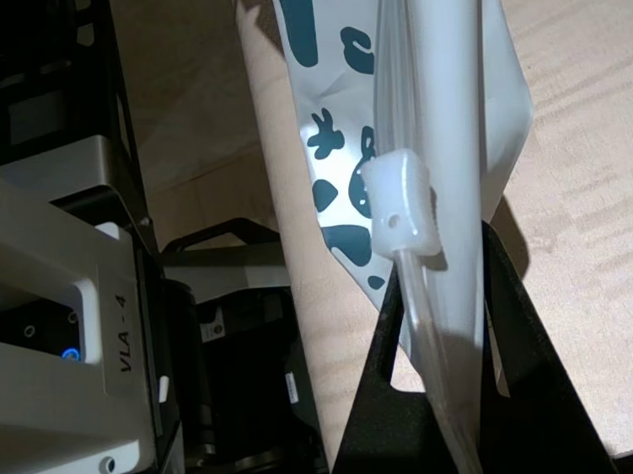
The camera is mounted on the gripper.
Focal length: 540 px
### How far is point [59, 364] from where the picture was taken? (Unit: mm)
Point [59, 364] sits about 360 mm away.

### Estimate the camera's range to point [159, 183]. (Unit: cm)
Estimated at 137.0 cm.

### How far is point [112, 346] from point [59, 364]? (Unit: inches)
roughly 2.3 in

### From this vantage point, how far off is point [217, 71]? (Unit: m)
I'd say 1.414 m.

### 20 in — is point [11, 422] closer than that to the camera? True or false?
True.

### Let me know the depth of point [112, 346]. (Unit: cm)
Maybe 41.9 cm.

